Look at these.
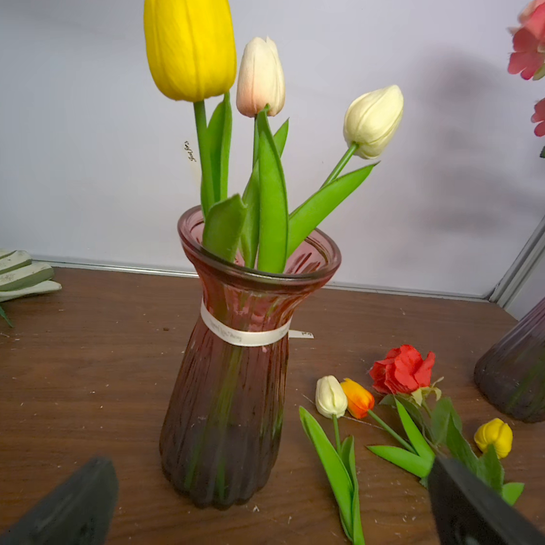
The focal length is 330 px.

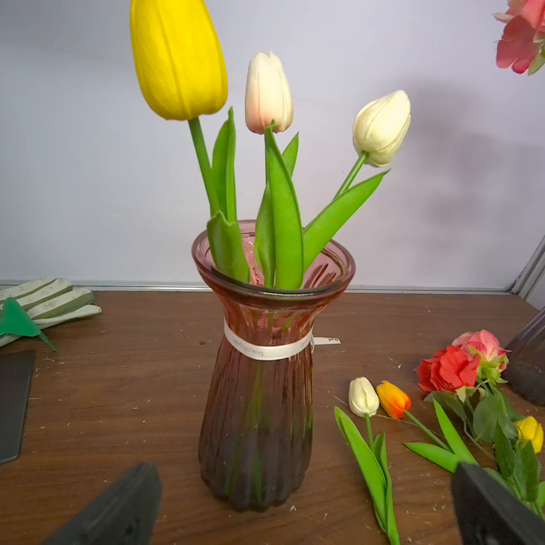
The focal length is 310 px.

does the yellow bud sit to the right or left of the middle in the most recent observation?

Left

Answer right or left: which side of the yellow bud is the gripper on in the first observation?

Left

